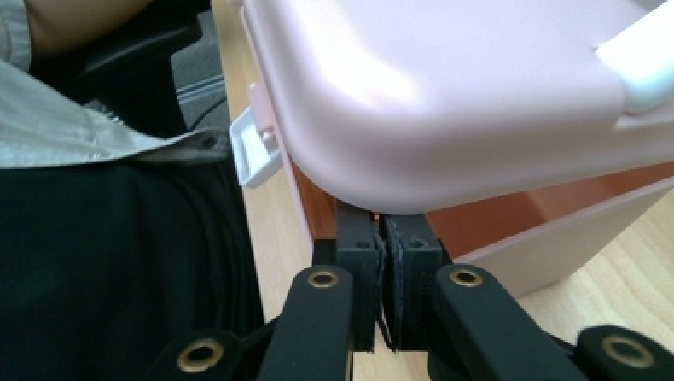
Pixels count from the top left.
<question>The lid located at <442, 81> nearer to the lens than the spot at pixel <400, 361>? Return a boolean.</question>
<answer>True</answer>
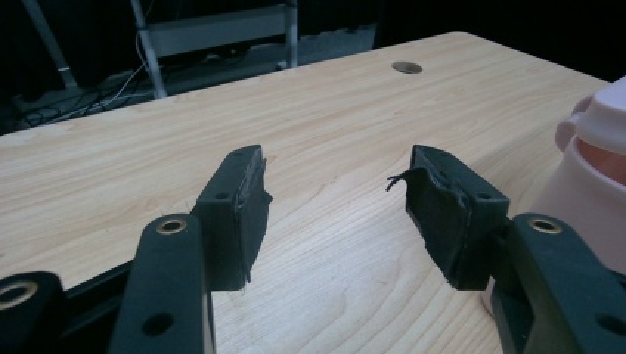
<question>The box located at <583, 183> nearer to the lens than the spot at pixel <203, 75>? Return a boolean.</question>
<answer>True</answer>
